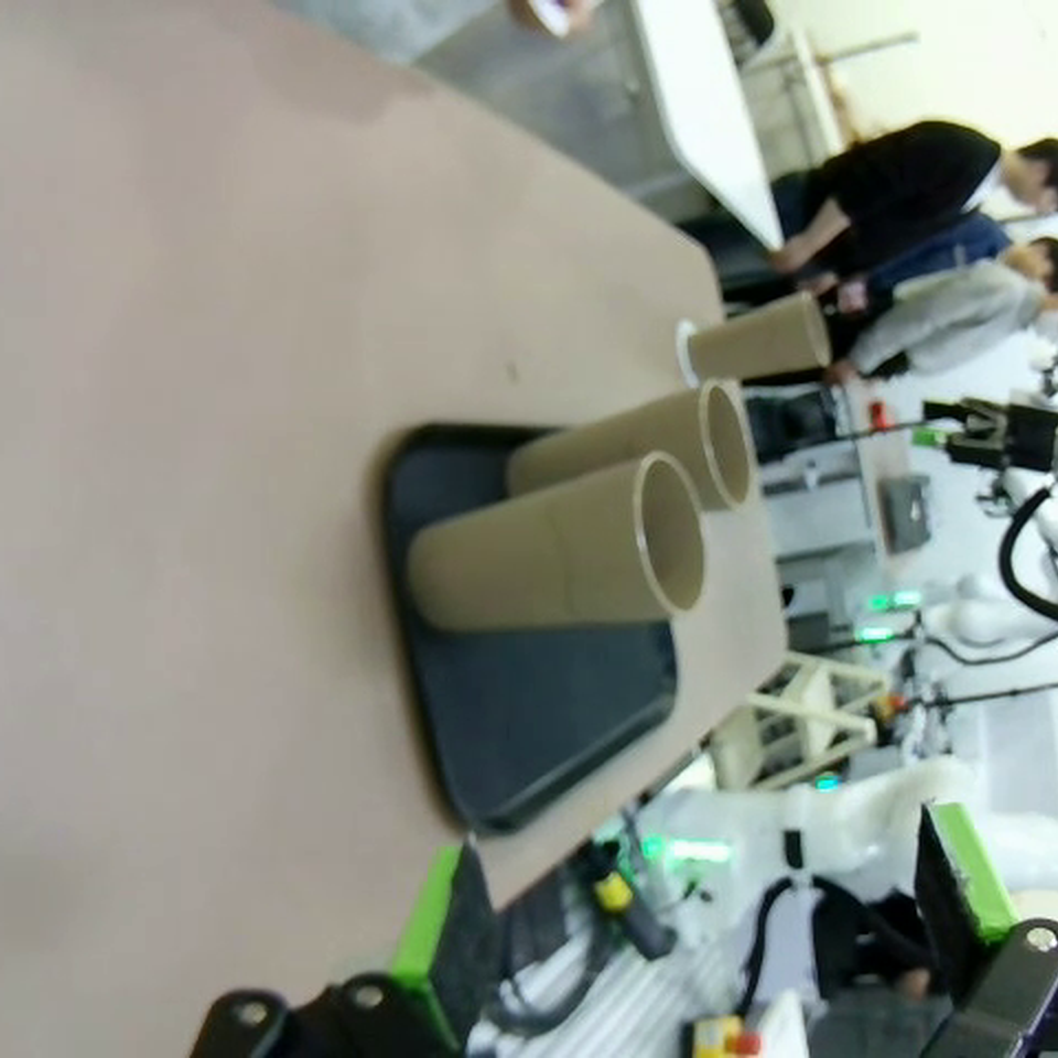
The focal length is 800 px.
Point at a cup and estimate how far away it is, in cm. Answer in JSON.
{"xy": [598, 549], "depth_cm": 38.9}
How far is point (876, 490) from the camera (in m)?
2.129
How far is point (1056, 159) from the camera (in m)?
1.797
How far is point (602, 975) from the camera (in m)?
0.828
